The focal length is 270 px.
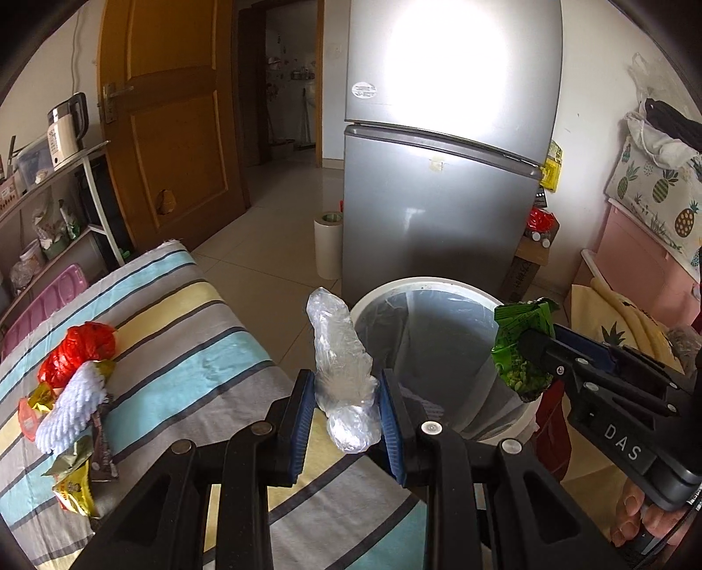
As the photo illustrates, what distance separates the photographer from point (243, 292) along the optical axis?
3.362ft

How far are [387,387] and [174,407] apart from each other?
0.579 ft

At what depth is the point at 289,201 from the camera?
1698 millimetres

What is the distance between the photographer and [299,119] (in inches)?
114.35

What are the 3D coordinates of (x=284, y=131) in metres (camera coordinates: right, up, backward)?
(-0.787, 2.177, -2.766)

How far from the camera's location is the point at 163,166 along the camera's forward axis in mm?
886

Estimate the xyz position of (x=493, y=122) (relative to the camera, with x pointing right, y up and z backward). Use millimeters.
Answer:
(303, 385, -402)

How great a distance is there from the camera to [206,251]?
49.00 inches

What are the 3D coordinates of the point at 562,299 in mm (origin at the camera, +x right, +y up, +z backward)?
(1075, 37, -1035)

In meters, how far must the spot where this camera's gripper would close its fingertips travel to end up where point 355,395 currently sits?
0.020

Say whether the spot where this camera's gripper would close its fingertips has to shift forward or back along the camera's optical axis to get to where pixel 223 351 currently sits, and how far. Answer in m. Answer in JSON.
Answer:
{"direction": "forward", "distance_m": 0.086}

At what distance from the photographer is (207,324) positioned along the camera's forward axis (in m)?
0.237

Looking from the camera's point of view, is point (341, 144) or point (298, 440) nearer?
point (298, 440)

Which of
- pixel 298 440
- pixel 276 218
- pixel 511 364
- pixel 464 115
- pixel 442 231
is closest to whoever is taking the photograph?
pixel 298 440

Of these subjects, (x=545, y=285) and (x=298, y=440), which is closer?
(x=298, y=440)

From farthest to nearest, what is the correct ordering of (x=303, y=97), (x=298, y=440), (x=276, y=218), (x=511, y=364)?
(x=303, y=97) → (x=276, y=218) → (x=511, y=364) → (x=298, y=440)

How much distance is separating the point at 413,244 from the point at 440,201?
142mm

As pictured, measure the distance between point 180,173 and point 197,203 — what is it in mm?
209

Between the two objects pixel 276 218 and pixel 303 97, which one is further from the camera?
pixel 303 97

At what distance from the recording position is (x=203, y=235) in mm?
1282

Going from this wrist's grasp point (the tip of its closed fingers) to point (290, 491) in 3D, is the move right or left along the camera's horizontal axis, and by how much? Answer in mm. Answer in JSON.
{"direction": "left", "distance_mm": 36}

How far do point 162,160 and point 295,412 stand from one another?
4.350 ft

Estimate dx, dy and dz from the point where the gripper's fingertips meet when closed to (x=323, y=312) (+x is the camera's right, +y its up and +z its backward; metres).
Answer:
(-0.011, 0.032, 0.004)

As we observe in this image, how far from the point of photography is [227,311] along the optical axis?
258 millimetres

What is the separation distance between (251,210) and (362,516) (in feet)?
5.806

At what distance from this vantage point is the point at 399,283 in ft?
1.152

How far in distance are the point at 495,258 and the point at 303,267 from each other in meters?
0.787
